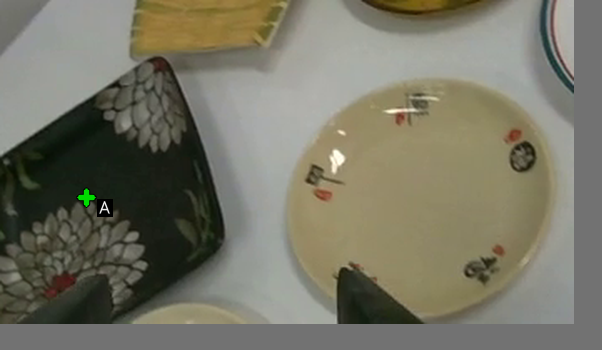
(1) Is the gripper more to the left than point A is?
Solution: No.
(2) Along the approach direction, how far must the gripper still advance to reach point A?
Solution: Around 0.237 metres.
